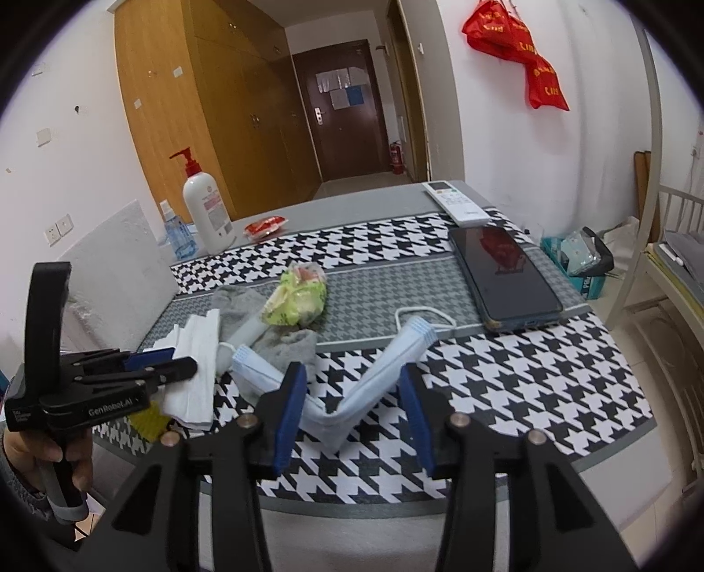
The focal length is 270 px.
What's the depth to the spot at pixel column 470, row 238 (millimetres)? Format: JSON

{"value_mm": 282}

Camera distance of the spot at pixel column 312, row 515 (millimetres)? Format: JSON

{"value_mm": 114}

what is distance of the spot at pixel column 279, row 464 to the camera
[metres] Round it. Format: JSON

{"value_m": 0.07}

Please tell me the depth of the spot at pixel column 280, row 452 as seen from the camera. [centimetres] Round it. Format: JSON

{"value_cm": 7}

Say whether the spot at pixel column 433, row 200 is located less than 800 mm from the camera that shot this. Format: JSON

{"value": true}

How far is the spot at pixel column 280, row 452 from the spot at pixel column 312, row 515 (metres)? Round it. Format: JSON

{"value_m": 0.09}

